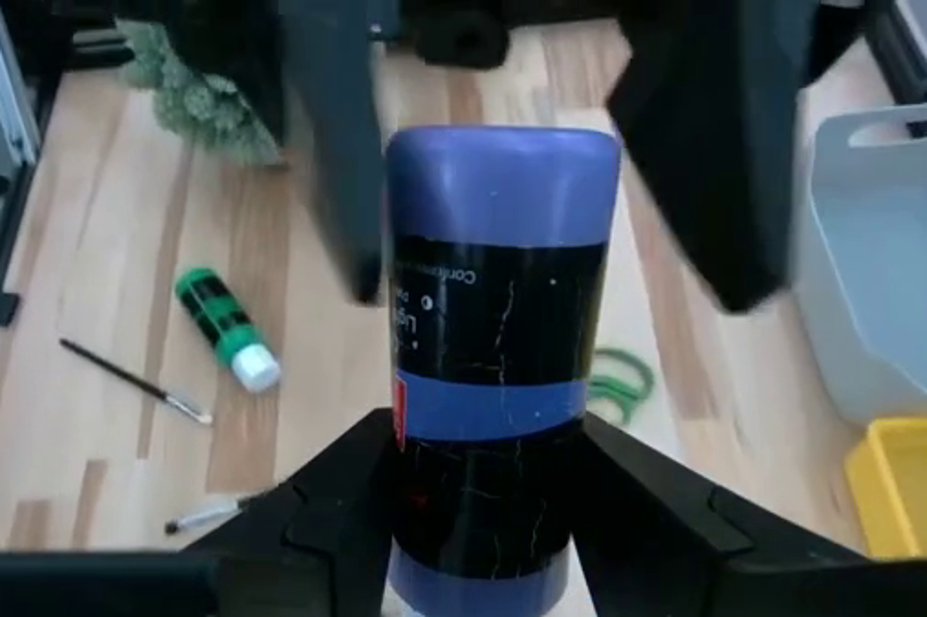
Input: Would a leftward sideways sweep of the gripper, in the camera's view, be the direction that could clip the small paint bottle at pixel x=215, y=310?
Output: yes
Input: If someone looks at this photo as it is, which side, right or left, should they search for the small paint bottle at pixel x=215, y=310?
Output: left
